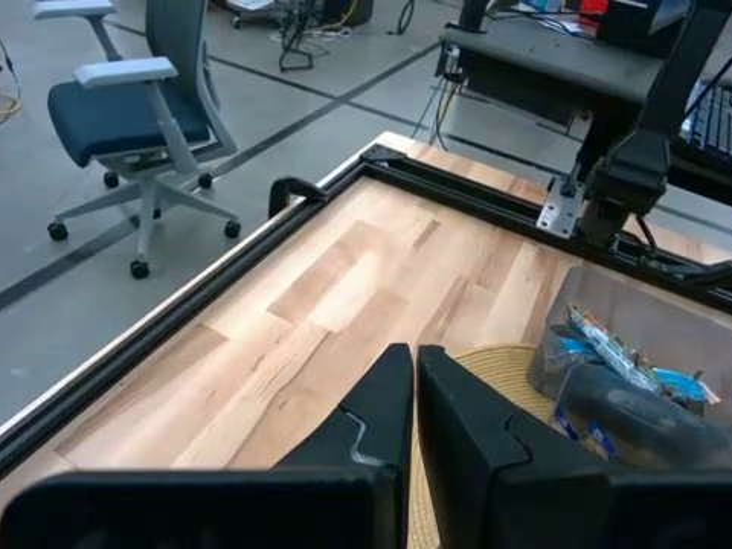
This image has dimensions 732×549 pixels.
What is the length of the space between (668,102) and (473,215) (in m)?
0.284

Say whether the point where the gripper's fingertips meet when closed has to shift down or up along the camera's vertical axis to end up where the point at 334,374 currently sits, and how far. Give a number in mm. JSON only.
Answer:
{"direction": "down", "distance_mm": 79}

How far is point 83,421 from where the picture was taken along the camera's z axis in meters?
0.415

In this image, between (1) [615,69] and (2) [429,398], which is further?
(1) [615,69]

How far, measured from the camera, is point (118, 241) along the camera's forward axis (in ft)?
6.142

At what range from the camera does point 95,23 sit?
1716 millimetres

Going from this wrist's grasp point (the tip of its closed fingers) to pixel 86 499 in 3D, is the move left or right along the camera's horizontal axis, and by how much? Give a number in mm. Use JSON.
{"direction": "left", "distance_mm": 31}

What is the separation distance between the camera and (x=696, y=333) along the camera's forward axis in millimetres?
509

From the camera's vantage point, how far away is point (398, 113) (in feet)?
10.282

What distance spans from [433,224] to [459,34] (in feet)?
1.687

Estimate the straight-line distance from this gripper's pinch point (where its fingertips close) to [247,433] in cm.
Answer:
35.9

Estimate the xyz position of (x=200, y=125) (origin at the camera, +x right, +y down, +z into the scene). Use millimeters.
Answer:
(-542, -487, 1620)

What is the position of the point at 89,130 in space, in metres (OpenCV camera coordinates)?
(-0.833, -0.434, 1.483)

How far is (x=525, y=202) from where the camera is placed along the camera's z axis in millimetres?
778

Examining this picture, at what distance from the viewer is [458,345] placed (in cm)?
54.3

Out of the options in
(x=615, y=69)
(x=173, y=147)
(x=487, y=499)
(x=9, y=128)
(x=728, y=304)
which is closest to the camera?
(x=487, y=499)

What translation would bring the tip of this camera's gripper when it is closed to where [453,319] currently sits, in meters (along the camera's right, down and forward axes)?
(0.091, 0.032, 0.465)

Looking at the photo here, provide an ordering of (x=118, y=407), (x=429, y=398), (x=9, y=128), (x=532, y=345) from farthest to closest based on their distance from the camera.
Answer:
(x=9, y=128) > (x=532, y=345) > (x=118, y=407) > (x=429, y=398)

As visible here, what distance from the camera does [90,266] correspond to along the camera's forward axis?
5.755 feet

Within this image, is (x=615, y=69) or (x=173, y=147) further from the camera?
(x=173, y=147)

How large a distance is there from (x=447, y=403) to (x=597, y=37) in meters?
1.293

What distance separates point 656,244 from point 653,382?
14.14 inches

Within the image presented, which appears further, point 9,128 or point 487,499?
point 9,128

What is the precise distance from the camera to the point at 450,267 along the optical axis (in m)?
0.648

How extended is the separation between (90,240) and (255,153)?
3.103 feet

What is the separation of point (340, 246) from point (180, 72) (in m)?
1.222

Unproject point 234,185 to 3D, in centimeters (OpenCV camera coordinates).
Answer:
(-60.3, -40.8, 226.4)
